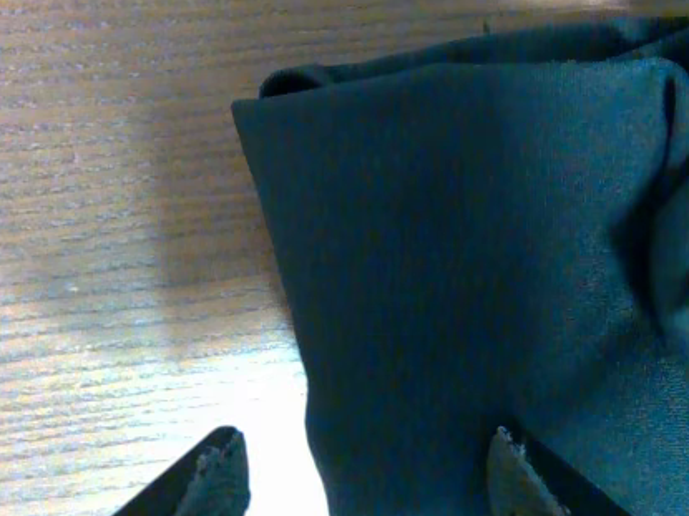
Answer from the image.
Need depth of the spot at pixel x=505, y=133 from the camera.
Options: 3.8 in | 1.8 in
3.8 in
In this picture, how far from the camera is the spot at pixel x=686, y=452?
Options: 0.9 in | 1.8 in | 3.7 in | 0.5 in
3.7 in
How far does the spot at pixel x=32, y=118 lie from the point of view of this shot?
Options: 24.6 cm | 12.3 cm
12.3 cm
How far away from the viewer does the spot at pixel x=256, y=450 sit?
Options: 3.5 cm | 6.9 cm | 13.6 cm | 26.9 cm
13.6 cm
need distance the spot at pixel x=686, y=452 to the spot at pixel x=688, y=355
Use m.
0.018 m
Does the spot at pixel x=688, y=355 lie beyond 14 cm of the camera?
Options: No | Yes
No
